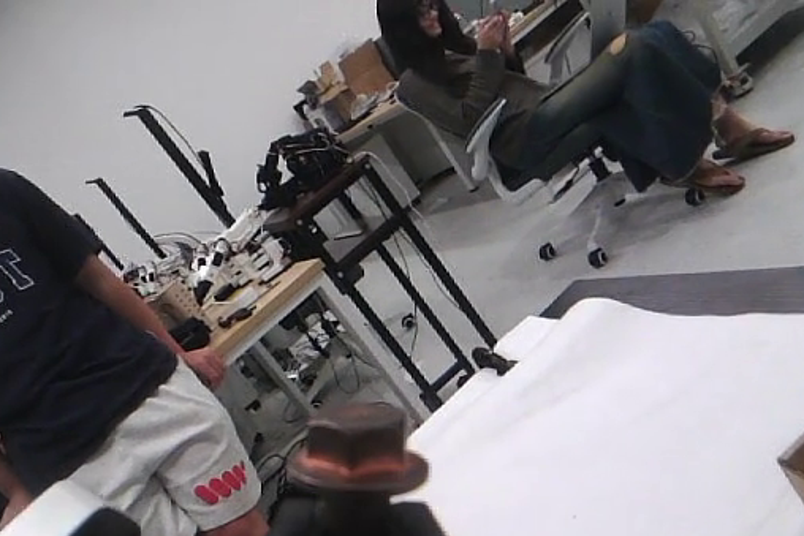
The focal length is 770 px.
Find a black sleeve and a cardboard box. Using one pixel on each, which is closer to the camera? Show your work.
Black sleeve: at (62, 237), depth ≈ 152.4 cm
Cardboard box: at (367, 78), depth ≈ 442.1 cm
Comparison: 152.4 < 442.1
Closer to the camera: black sleeve
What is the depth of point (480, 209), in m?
4.113
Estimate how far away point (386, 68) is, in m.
4.379
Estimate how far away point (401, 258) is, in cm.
256.5
